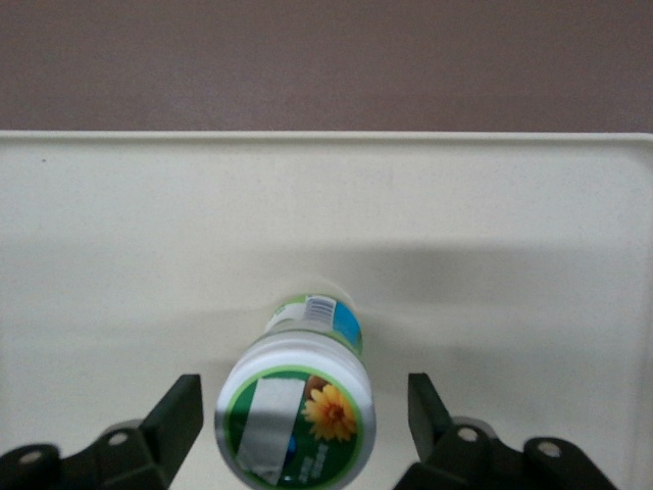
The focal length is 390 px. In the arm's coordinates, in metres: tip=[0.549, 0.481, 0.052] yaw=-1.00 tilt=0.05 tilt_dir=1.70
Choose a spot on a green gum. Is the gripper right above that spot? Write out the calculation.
Green gum: pixel (296, 409)
Where the gripper would land: (306, 380)
Gap right in the picture ≈ -0.001 m
Gap up in the picture ≈ 0.002 m
Picture right, in the arm's axes = (cos(yaw), sin(yaw)) = (cos(-1.00), sin(-1.00)) = (0.540, -0.841)
Picture up, in the arm's axes = (-sin(yaw), cos(yaw)) = (0.841, 0.540)
Move = gap right × picture right + gap up × picture up = -0.001 × (0.540, -0.841) + 0.002 × (0.841, 0.540) = (0.001, 0.002) m
Target = tip + move = (0.549, 0.481) + (0.001, 0.002) = (0.550, 0.483) m
Length of the move = √(0.001² + 0.002²) = 0.002 m
Lined up (within 0.02 m)? 0.002 < 0.02, so yes
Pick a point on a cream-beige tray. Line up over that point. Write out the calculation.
Cream-beige tray: pixel (122, 255)
Where the gripper would land: (306, 380)
Gap right in the picture ≈ -0.104 m
Gap up in the picture ≈ 0.043 m
Picture right, in the arm's axes = (cos(yaw), sin(yaw)) = (cos(-1.00), sin(-1.00)) = (0.540, -0.841)
Picture up, in the arm's axes = (-sin(yaw), cos(yaw)) = (0.841, 0.540)
Move = gap right × picture right + gap up × picture up = -0.104 × (0.540, -0.841) + 0.043 × (0.841, 0.540) = (-0.020, 0.111) m
Target = tip + move = (0.549, 0.481) + (-0.020, 0.111) = (0.529, 0.592) m
Length of the move = √((-0.020)² + 0.111²) = 0.113 m
Lined up before moving (within 0.02 m)? 0.113 ≥ 0.02, so no
